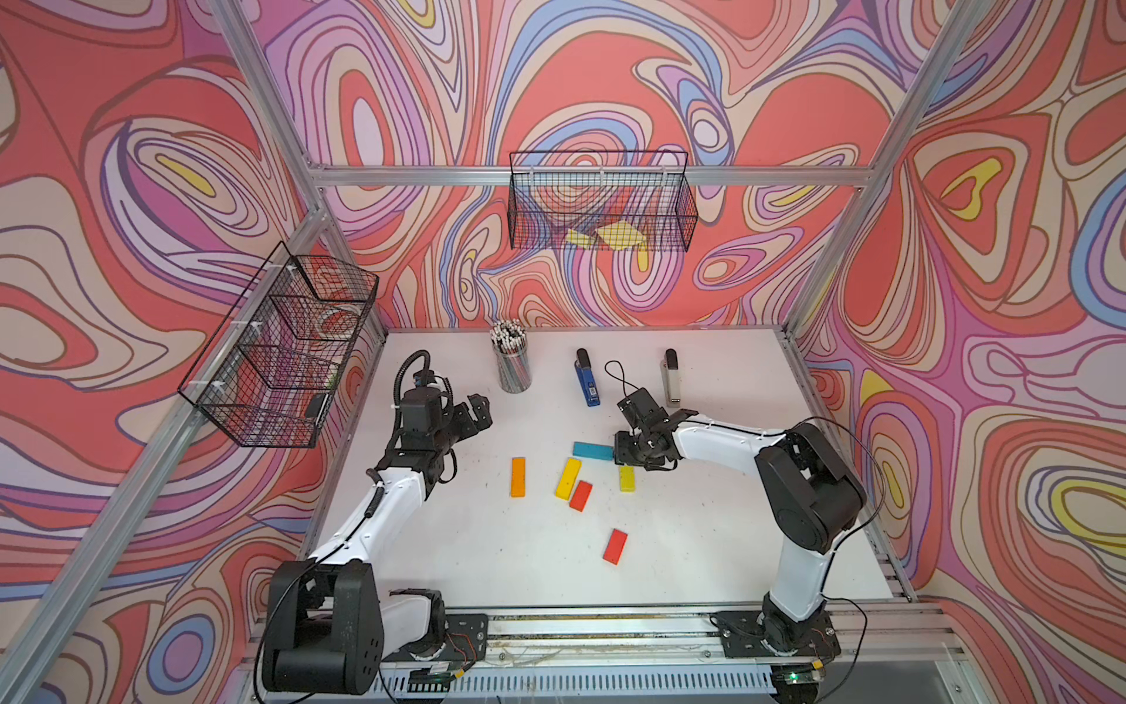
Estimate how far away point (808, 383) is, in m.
1.16
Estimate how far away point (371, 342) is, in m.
1.24
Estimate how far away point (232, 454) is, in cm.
72.6
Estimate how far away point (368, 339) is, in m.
1.22
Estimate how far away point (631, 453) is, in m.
0.86
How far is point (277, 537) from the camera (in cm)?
82.9
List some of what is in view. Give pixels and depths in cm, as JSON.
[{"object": "metal mesh pencil cup", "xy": [509, 338], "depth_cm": 95.6}, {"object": "beige stapler", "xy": [671, 376], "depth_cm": 107.8}, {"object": "yellow sticky notes", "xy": [622, 236], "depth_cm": 92.9}, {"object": "blue stapler", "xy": [583, 364], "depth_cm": 109.1}, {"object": "red wooden block", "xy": [612, 553], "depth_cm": 83.8}]
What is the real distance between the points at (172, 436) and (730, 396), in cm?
107.2
